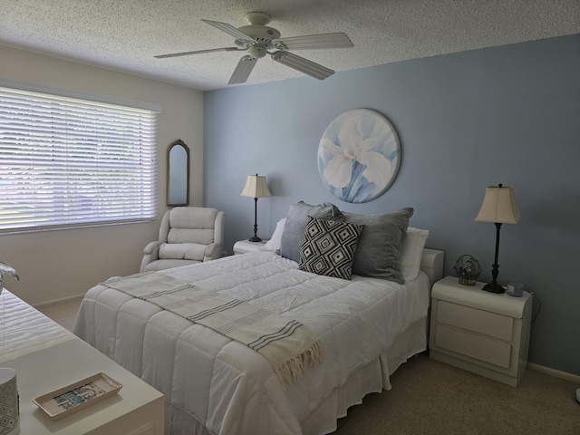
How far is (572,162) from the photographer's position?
8.45 feet

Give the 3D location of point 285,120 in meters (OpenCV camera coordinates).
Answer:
(-0.05, -1.08, 4.13)

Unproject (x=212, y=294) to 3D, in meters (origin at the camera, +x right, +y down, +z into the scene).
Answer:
(-0.47, 0.47, 2.24)

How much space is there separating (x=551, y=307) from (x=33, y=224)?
14.7 feet

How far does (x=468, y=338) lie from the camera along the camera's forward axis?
270 cm

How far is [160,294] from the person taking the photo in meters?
2.21

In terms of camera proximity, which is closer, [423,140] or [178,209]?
[423,140]

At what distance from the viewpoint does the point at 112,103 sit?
13.0ft

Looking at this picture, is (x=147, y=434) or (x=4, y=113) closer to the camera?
(x=147, y=434)

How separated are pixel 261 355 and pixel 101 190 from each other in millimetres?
3248

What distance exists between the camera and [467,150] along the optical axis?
2996 mm

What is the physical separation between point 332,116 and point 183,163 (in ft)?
6.96

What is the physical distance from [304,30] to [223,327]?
6.78 ft

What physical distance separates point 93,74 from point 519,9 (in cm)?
374

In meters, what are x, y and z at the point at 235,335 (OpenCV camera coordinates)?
(-0.25, 0.55, 1.72)

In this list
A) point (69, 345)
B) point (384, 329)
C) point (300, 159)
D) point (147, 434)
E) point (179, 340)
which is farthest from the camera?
point (300, 159)

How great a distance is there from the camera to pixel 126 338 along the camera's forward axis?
6.61ft

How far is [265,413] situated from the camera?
1.51 metres

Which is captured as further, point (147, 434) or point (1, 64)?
point (1, 64)

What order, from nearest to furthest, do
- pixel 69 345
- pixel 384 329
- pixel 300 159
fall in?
1. pixel 69 345
2. pixel 384 329
3. pixel 300 159

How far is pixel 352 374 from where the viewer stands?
207 cm

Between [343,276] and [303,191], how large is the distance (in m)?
1.52

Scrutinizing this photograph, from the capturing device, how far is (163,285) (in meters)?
2.39
